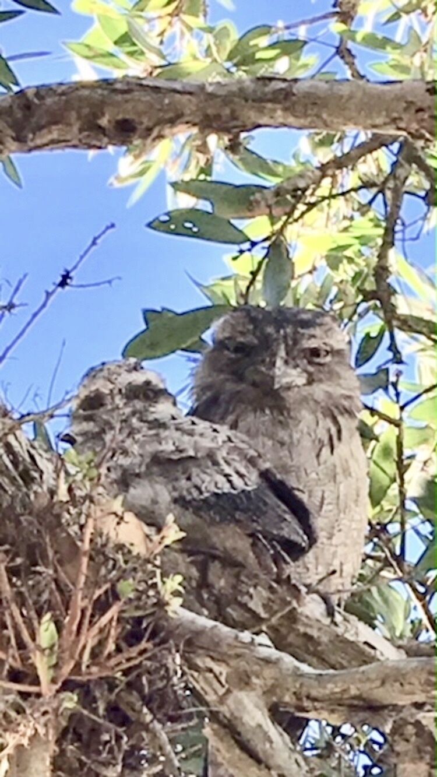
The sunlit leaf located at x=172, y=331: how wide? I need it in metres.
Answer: approx. 0.04 m
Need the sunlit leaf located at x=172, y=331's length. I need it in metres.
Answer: approx. 0.09 m
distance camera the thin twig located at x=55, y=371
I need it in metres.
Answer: approx. 1.51 m
